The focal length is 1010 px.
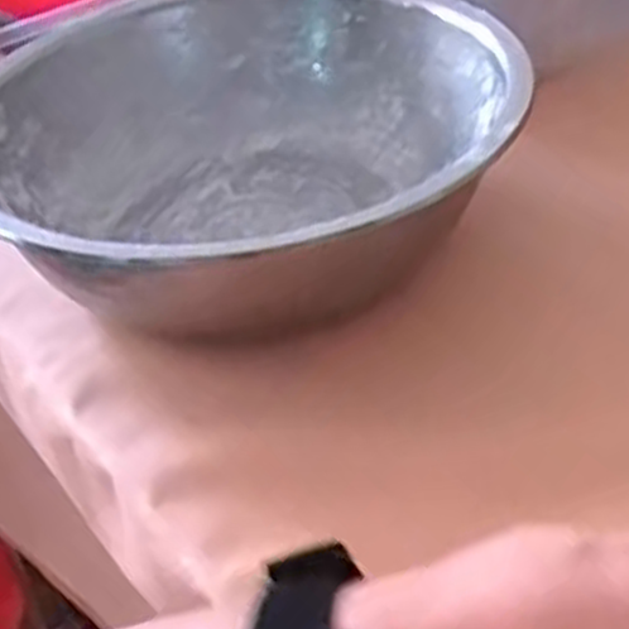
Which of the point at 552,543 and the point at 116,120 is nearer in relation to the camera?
the point at 552,543

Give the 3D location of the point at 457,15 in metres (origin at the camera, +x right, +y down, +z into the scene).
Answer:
(0.088, -0.182, 0.608)

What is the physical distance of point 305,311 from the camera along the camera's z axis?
1.851 ft

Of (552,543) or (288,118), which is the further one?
(288,118)

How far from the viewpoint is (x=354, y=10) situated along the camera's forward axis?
0.697 m

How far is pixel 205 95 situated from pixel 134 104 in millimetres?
52

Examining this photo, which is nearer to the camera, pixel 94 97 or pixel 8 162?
pixel 8 162

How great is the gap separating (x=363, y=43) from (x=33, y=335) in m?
0.309

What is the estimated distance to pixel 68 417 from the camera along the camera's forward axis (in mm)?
534

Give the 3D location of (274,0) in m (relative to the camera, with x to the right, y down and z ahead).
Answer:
(-0.029, -0.230, 0.726)

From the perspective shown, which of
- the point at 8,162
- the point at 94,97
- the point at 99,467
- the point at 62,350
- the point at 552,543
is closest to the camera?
the point at 552,543

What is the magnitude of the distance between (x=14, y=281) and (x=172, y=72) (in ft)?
0.652

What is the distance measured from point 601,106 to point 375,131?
0.161m

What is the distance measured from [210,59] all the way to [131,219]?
0.139 metres

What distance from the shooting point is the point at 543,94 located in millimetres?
718

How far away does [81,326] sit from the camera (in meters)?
0.583

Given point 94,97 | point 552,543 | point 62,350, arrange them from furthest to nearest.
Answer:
1. point 94,97
2. point 62,350
3. point 552,543

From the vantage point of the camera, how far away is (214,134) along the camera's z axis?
0.734 meters

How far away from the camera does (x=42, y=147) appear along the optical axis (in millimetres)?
668

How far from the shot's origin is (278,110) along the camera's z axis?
0.741 m

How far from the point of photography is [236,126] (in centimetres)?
73.8

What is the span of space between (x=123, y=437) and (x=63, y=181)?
234 mm

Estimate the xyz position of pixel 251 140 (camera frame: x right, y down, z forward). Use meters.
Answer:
(-0.046, -0.129, 0.741)
